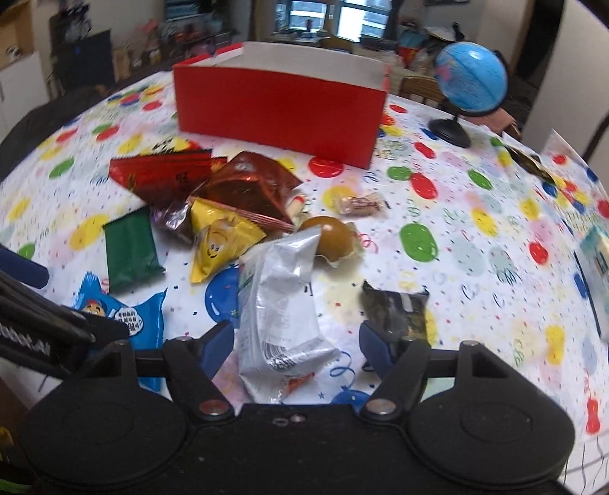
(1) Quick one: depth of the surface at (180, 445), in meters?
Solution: 0.042 m or so.
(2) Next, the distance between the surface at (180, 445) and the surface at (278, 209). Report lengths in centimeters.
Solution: Roughly 19.1 cm.
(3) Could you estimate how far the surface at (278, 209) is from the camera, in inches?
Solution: I'd say 8.6 in.
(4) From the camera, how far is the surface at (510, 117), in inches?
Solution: Estimated at 24.5 in.
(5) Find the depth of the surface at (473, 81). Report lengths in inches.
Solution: About 12.9 in from the camera.
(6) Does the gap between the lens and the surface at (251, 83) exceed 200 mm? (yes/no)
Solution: yes
